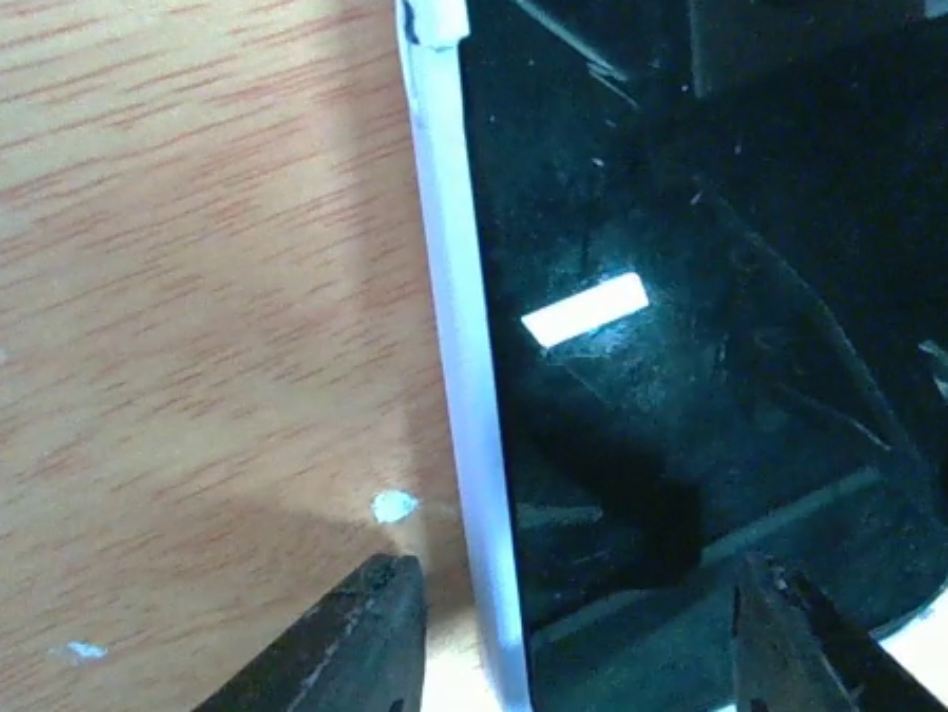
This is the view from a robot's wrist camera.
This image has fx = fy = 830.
How much do the fingers need to go left or right to get in line with the phone at (718, 45)? [cm] Return JSON. Positive means right.
=> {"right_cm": 1.4}
Ignoring left-right and up-down, how far ahead of the fingers along the gripper's pointing direction is the phone at (718, 45)? [cm] Return JSON.
=> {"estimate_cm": 1.6}
